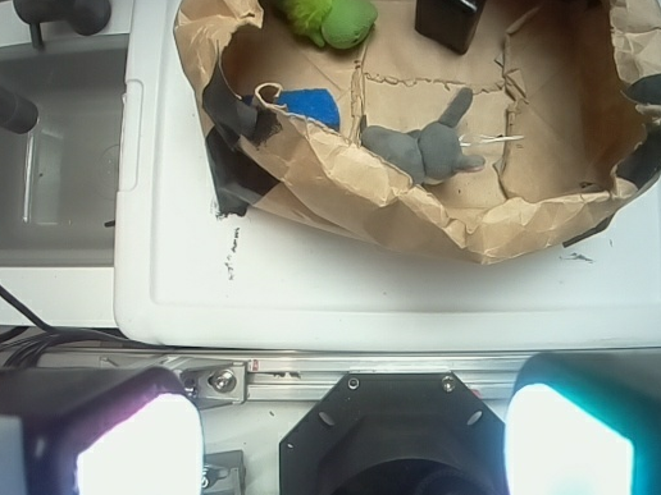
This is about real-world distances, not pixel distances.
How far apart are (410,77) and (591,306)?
201 mm

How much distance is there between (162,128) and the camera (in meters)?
0.301

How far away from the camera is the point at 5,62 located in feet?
1.072

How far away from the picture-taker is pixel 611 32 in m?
0.197

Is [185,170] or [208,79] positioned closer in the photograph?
[208,79]

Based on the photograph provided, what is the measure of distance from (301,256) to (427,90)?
14.8 cm

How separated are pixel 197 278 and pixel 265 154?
13.0 centimetres

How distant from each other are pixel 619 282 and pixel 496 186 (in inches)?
4.15

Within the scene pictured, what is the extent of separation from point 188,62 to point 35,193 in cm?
20.0

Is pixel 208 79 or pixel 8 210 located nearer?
pixel 208 79

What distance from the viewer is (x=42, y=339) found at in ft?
0.980

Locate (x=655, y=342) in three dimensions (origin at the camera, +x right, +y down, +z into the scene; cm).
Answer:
(22.0, 6.4, 26.8)

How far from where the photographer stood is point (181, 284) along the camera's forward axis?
291mm

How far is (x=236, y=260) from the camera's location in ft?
0.952

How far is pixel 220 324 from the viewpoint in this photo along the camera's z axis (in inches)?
11.30

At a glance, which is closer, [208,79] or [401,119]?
[208,79]

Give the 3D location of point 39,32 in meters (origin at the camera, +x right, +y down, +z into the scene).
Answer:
(-0.235, -0.173, 0.321)

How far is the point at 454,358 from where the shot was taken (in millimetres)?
277

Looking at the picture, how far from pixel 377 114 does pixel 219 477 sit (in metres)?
0.270

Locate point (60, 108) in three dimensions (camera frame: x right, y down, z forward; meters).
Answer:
(-0.211, -0.109, 0.321)

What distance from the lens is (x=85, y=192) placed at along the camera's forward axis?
1.027 feet
